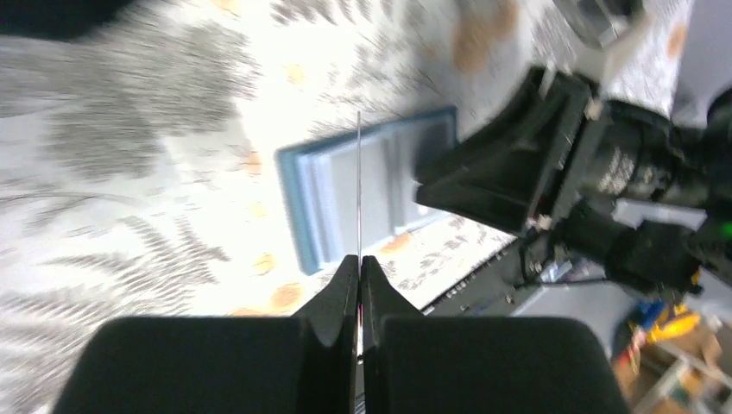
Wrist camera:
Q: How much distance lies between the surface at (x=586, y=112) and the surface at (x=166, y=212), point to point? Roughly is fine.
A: The distance of the surface at (x=586, y=112) from the surface at (x=166, y=212) is about 26 cm.
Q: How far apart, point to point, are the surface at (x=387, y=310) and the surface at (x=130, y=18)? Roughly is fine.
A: The 3D distance between the surface at (x=387, y=310) and the surface at (x=130, y=18) comes to 20 cm.
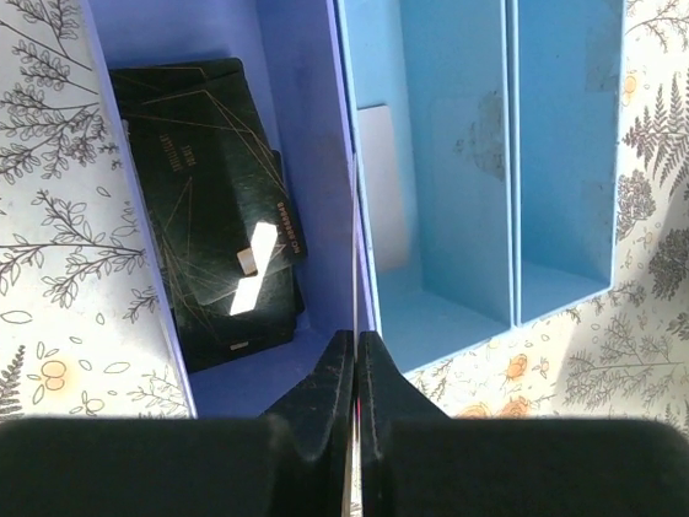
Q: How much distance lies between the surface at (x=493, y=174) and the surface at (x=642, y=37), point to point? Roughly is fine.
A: The distance of the surface at (x=493, y=174) from the surface at (x=642, y=37) is about 21 cm.
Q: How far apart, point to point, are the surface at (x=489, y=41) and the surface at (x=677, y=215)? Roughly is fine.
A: The 3D distance between the surface at (x=489, y=41) and the surface at (x=677, y=215) comes to 29 cm.
